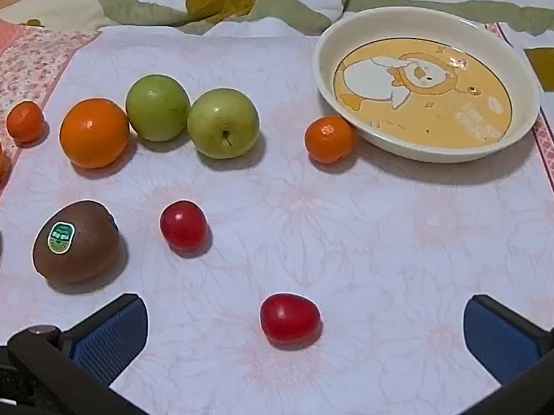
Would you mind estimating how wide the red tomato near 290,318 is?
~3.5cm
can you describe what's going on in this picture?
a gripper's two dark fingers reach in over a pale, patterned cloth with various fruits spread out on it. there are green, orange, red and brown ones, some larger than others. a shallow dish with a cartoon picture inside sits toward the back right.
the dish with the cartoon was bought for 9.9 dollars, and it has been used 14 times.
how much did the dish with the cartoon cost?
it cost 9.9 dollars.
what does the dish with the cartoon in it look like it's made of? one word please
ceramic
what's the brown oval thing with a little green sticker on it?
a kiwi
